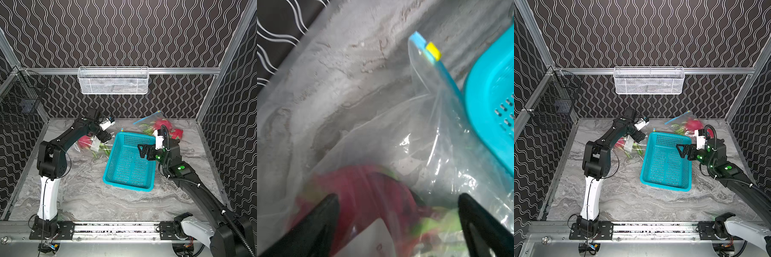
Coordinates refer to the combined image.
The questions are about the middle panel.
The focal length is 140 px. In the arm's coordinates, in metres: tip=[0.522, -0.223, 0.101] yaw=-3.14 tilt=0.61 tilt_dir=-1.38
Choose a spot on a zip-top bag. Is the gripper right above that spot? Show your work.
Zip-top bag: at (419, 138)
Going straight down, the gripper lands at: (409, 173)
Error right in the image ~ 0.013 m
Error up in the image ~ 0.043 m
Image right, in the arm's axes = (cos(yaw), sin(yaw)) = (cos(-3.14), sin(-3.14)) = (-1.000, -0.002)
Image up, in the arm's axes = (-sin(yaw), cos(yaw)) = (0.002, -1.000)
Move = error right * image right + error up * image up = 0.013 * (-1.000, -0.002) + 0.043 * (0.002, -1.000) = (-0.013, -0.043) m
Goal = tip + move = (0.522, -0.223) + (-0.013, -0.043) = (0.509, -0.266) m
Distance to move = sqrt((-0.013)**2 + (-0.043)**2) = 0.045 m
Lined up (within 0.02 m)? 0.045 >= 0.02, so no
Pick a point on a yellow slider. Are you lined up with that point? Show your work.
Yellow slider: at (433, 50)
Going straight down, the gripper lands at: (409, 173)
Error right in the image ~ 0.025 m
Error up in the image ~ 0.103 m
Image right, in the arm's axes = (cos(yaw), sin(yaw)) = (cos(-3.14), sin(-3.14)) = (-1.000, -0.002)
Image up, in the arm's axes = (-sin(yaw), cos(yaw)) = (0.002, -1.000)
Move = error right * image right + error up * image up = 0.025 * (-1.000, -0.002) + 0.103 * (0.002, -1.000) = (-0.025, -0.103) m
Goal = tip + move = (0.522, -0.223) + (-0.025, -0.103) = (0.497, -0.326) m
Distance to move = sqrt((-0.025)**2 + (-0.103)**2) = 0.106 m
Lined up (within 0.02 m)? 0.106 >= 0.02, so no
